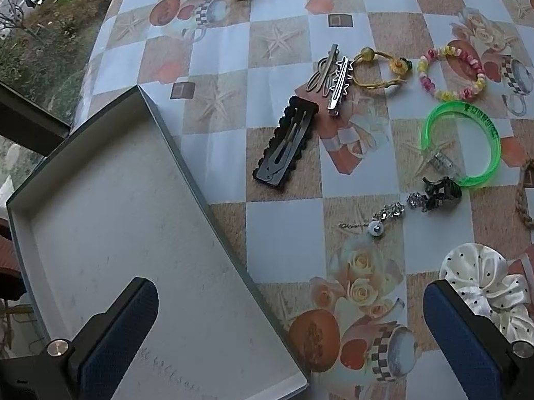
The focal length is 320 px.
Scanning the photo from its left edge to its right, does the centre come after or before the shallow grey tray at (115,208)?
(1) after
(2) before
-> (1) after
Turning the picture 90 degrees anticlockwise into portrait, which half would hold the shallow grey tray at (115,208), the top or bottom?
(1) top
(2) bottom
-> (2) bottom
